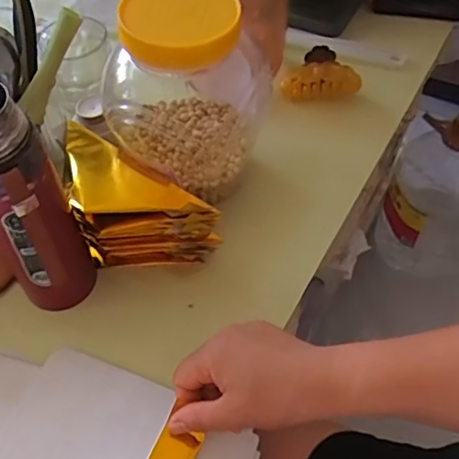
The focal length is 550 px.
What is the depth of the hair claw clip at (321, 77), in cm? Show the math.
Opposite edges: (280, 83), (362, 83)
Actual size ≈ 9.3 cm
Size in the image = 362 - 280 = 82 px
Distance from the camera = focal length · actual size / size in the image = 550 · 9.3 / 82 = 62.4 cm
